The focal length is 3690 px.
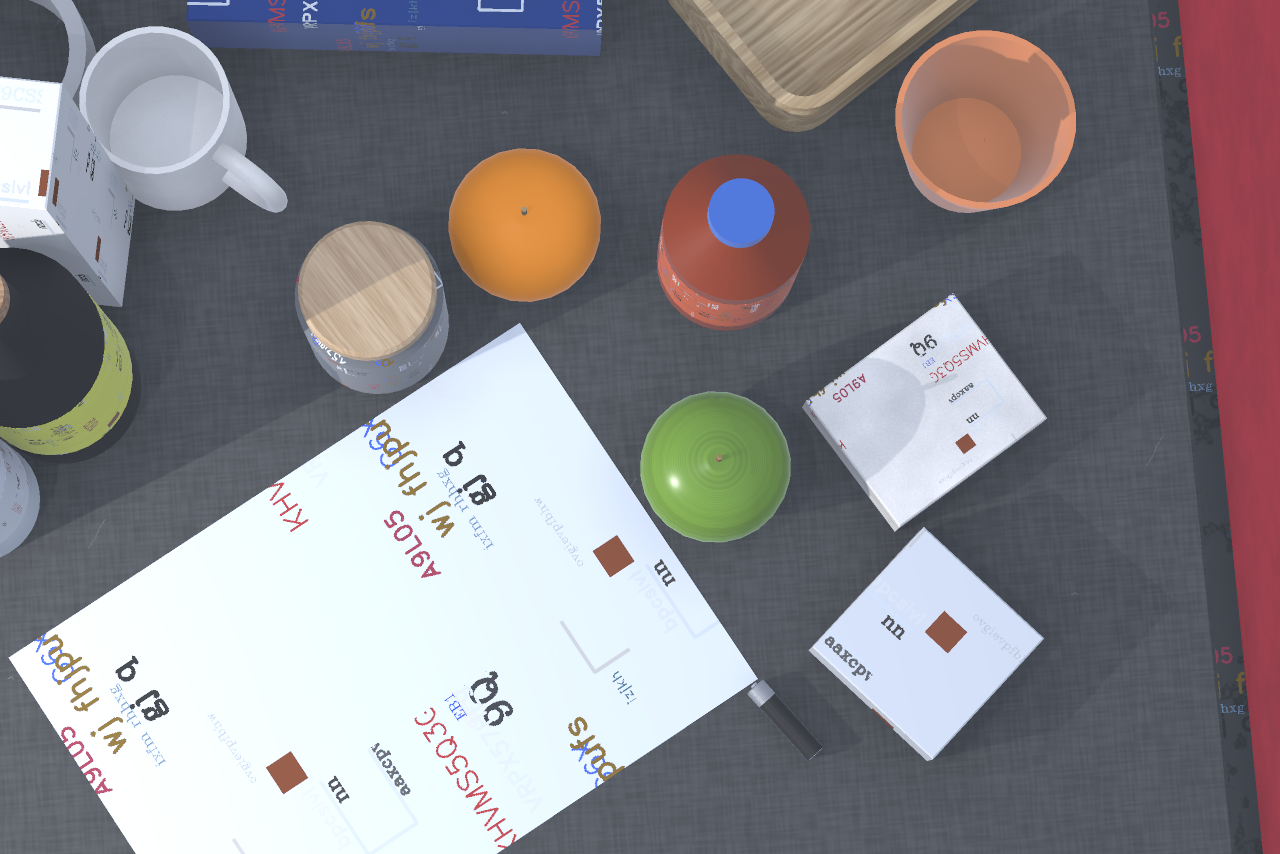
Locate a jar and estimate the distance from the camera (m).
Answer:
[372,307], 1.691 m

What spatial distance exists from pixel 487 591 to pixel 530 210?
190mm

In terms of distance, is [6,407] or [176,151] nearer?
[6,407]

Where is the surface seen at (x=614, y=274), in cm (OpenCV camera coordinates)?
(-1.3, -7.5, 181.6)

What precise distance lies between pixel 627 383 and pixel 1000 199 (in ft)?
0.666

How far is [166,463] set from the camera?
1.800 meters

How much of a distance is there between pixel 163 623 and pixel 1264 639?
1.001 m

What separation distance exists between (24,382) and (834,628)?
417 millimetres

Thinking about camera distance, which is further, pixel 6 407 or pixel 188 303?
pixel 188 303

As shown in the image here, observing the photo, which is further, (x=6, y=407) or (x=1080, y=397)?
(x=1080, y=397)

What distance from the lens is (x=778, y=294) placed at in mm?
1745

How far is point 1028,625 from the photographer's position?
1772 millimetres

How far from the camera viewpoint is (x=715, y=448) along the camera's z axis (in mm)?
1740

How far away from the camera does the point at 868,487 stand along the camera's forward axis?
5.858ft

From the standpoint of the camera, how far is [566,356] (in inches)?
71.31

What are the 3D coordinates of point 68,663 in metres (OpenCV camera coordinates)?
(-0.277, 0.115, 1.788)

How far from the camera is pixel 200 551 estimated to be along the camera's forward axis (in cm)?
179.5

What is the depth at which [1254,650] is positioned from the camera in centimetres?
257.9

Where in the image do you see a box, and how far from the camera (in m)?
[923, 412], 1.785 m
